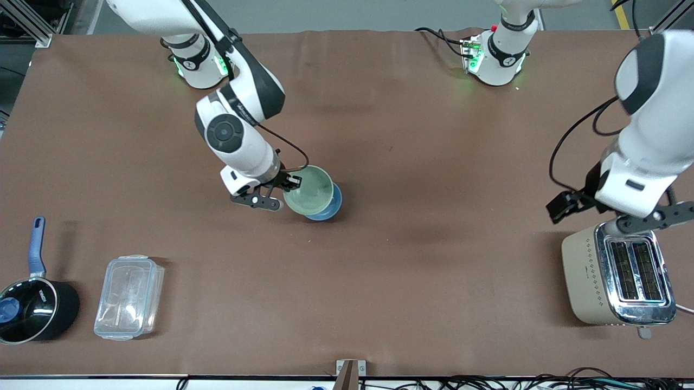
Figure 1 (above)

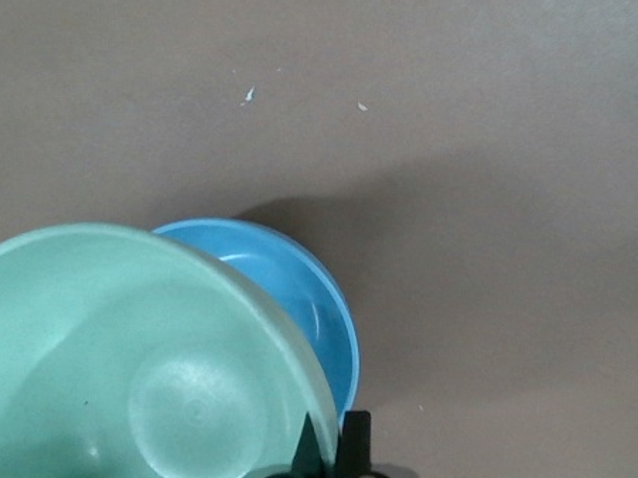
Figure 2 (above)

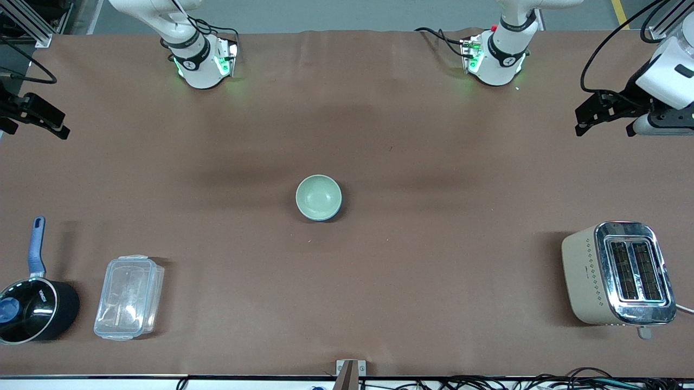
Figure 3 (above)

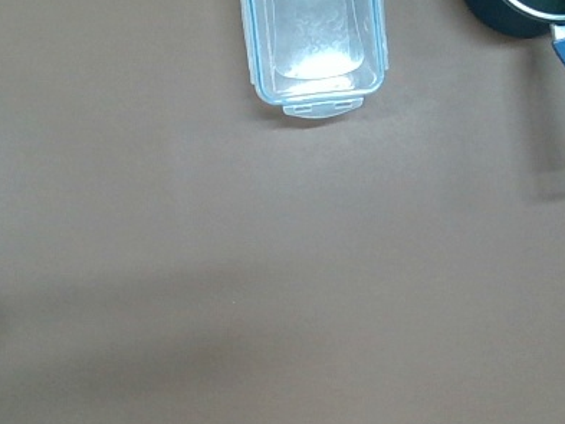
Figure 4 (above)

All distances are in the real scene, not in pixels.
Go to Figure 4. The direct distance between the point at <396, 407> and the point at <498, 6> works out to 45.8 centimeters.
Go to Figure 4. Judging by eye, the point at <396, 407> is 64.4 centimeters from the camera.
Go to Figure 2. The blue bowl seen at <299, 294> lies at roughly 27.3 centimeters from the camera.
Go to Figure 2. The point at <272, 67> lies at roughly 27.5 centimeters from the camera.
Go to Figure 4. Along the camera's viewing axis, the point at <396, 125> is 63.3 centimeters out.
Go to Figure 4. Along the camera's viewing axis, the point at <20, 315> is 64.0 centimeters out.
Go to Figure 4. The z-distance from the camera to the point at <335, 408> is 64.4 centimeters.
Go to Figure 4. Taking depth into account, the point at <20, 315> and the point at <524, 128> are 61.7 centimeters apart.
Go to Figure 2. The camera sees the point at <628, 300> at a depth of 26.3 centimeters.
